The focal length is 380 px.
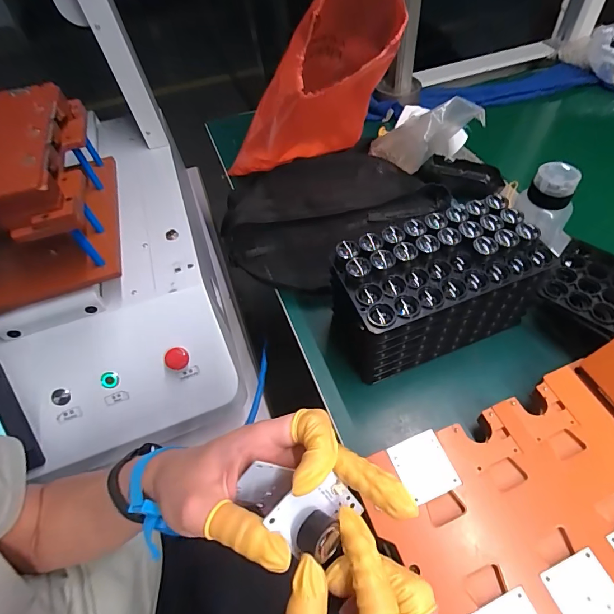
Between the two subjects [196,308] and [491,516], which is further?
[196,308]

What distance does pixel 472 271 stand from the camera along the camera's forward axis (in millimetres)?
331

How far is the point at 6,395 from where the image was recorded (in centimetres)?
49.4

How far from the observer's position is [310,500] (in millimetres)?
210

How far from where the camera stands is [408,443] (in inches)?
12.55

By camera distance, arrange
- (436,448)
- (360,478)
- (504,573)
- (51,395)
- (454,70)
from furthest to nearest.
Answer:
(454,70) > (51,395) > (436,448) > (504,573) > (360,478)

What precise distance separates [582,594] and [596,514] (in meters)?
0.057

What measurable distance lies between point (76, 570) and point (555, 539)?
17.73 inches

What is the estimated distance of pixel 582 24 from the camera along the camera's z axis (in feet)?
2.545

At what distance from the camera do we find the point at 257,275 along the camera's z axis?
1.534 ft

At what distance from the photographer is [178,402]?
20.75 inches

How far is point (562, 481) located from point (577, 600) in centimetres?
7.8

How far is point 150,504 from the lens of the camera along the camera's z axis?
0.268 metres

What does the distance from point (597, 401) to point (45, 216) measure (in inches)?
22.13

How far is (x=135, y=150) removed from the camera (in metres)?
0.748

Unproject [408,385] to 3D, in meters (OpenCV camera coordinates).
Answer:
(0.108, 0.082, 0.389)

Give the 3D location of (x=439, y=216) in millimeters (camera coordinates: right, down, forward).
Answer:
(130, -88, 356)

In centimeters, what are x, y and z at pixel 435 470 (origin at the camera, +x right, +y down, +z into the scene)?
(10.7, 13.5, 30.4)

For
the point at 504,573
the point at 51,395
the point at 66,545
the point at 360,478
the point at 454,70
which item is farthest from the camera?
the point at 454,70

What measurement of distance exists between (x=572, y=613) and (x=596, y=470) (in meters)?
0.105

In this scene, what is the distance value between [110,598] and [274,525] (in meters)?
0.314

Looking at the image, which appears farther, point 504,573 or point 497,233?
point 497,233

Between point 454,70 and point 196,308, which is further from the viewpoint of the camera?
point 454,70
